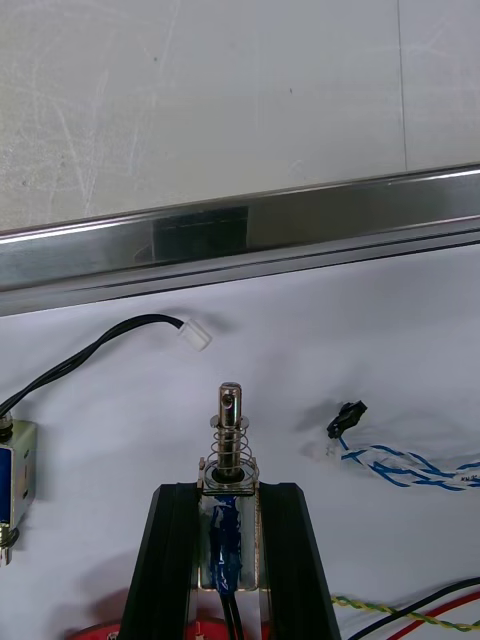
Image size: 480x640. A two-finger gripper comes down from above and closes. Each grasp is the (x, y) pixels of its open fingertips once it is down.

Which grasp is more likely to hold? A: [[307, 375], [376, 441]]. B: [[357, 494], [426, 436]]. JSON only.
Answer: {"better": "A", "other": "misses"}

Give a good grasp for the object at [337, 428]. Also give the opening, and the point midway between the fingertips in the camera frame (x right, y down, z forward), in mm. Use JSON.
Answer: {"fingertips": [[315, 383], [366, 437]], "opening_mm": 28, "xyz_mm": [37, 33, 130]}

